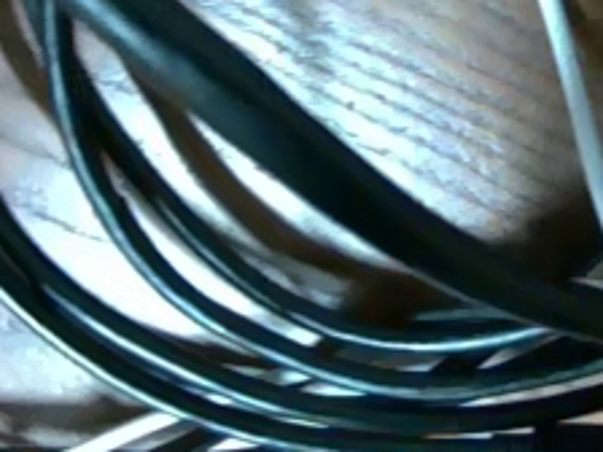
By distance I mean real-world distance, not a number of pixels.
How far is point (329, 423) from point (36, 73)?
0.248ft

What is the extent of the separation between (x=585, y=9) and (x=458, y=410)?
0.233ft

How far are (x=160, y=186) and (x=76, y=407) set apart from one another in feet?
0.168

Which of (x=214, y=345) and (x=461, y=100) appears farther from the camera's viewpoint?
(x=214, y=345)

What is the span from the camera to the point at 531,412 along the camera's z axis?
14.7 centimetres

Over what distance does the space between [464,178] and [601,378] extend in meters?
0.043

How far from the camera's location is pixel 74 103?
14.5cm

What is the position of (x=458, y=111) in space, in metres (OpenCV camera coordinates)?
(0.025, -0.018, 0.138)

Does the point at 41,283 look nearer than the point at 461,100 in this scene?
No

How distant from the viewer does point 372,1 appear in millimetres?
136

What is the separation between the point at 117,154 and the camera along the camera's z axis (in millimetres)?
152

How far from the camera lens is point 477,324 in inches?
5.75

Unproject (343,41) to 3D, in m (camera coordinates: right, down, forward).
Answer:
(0.007, -0.029, 0.139)

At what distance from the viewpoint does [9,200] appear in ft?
0.538

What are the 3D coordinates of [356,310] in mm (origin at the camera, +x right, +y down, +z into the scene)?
(10, 15, 156)

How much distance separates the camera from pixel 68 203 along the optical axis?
161 millimetres

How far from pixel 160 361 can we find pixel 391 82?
0.063 meters

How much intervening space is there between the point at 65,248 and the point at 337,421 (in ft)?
0.185

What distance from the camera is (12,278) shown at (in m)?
0.158

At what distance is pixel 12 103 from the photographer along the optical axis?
0.157m
